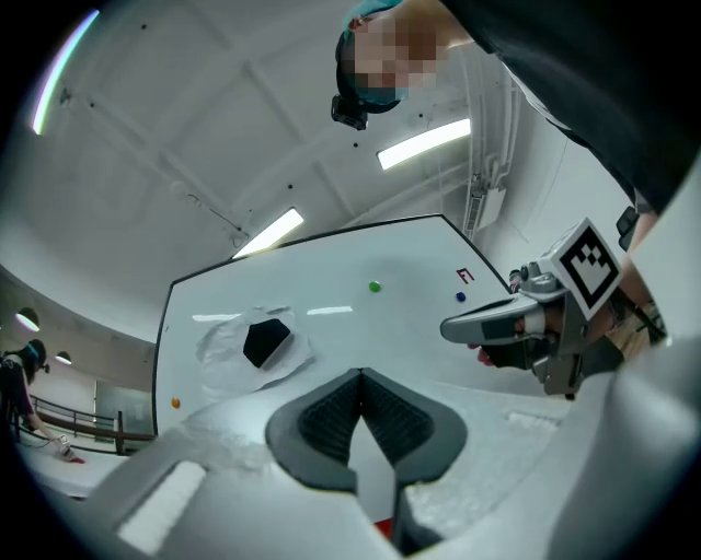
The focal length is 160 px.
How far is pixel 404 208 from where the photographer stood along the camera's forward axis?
2.522m

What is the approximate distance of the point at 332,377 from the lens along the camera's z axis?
325mm

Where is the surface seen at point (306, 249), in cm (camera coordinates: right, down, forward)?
(-16.1, -10.8, 54.8)

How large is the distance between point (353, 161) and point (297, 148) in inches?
30.49

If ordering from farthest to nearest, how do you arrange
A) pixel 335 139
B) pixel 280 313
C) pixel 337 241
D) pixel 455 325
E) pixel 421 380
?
pixel 335 139, pixel 337 241, pixel 280 313, pixel 421 380, pixel 455 325

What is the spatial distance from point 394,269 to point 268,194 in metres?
2.356

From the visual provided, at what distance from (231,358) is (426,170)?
316.8 centimetres

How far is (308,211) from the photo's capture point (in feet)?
7.985

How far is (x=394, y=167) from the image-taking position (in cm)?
218.1

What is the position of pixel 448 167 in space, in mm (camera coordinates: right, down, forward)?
(1618, -1936, 2250)

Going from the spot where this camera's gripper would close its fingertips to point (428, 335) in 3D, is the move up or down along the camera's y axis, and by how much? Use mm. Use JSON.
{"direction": "down", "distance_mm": 79}

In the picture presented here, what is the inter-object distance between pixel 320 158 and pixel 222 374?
2440 mm

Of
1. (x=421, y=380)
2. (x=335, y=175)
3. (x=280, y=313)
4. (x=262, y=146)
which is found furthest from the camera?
(x=335, y=175)

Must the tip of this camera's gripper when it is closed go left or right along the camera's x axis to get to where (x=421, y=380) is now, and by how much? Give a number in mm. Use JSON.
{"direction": "right", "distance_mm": 141}

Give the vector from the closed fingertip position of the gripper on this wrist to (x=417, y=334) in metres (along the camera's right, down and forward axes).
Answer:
(0.150, 0.076, 0.268)

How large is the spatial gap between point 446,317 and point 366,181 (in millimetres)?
2485

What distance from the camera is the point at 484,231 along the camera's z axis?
3481mm

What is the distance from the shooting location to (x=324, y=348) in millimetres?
362

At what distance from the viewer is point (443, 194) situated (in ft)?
7.950

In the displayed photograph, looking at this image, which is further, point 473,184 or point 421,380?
point 473,184

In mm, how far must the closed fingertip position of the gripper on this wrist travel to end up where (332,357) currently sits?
274

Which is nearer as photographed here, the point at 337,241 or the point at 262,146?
the point at 337,241

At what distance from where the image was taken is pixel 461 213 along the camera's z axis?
3076 mm

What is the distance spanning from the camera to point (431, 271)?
0.489m

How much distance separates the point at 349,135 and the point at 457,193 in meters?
2.195

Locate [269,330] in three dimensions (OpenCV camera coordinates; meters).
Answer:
(-0.191, 0.114, 0.347)

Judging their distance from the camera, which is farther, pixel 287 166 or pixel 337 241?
pixel 287 166
